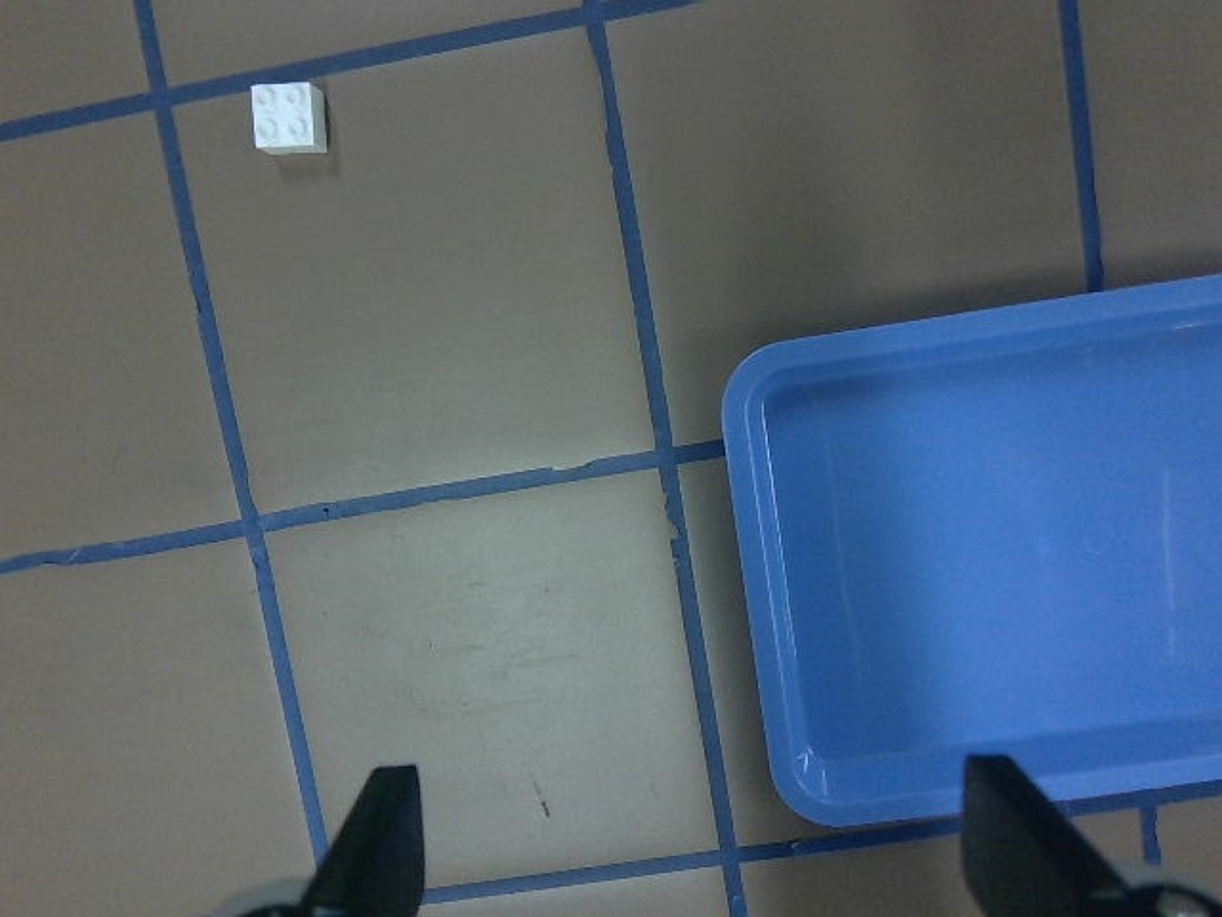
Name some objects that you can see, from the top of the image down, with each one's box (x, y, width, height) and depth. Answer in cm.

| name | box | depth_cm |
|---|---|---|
| small white cube | [250, 82, 77, 73] | 46.3 |
| blue plastic tray | [724, 277, 498, 548] | 49.0 |

